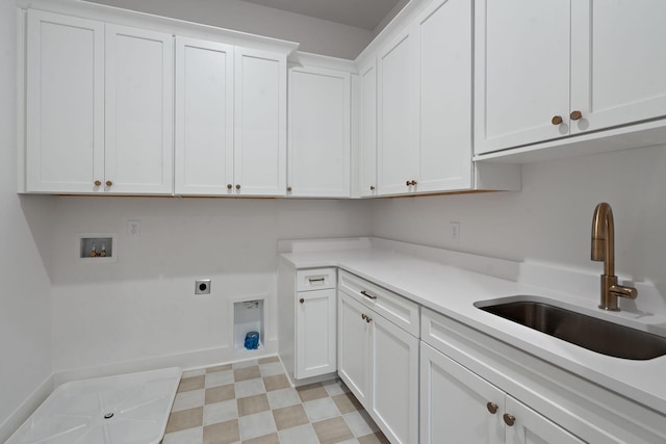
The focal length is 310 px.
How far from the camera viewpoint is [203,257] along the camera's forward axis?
95.4 inches

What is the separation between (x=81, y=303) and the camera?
2.15 metres

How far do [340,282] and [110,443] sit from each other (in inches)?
58.8

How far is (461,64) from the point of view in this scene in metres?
1.40

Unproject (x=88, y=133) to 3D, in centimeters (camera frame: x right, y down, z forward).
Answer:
(-144, -52, 181)

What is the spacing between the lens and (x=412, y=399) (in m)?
1.31

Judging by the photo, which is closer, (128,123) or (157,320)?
(128,123)

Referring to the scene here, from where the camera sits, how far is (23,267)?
5.87 ft

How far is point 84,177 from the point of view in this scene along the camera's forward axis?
1.81 m

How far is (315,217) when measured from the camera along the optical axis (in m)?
2.74

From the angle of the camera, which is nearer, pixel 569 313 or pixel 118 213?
pixel 569 313

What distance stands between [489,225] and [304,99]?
156 cm

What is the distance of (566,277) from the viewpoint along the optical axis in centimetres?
130

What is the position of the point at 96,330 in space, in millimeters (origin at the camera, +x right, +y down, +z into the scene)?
(-1678, 767, 2178)

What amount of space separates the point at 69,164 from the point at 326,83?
1751 mm

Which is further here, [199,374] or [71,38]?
[199,374]

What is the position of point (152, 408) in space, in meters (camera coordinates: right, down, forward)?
(-1.12, 1.15, 1.90)

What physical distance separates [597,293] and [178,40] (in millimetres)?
2580

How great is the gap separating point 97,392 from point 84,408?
185 millimetres

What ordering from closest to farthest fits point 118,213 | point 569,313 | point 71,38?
1. point 569,313
2. point 71,38
3. point 118,213

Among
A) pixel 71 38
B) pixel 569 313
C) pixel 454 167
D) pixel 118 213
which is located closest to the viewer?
pixel 569 313

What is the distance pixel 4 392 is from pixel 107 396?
1.69 ft

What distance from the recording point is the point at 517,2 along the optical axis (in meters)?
1.15
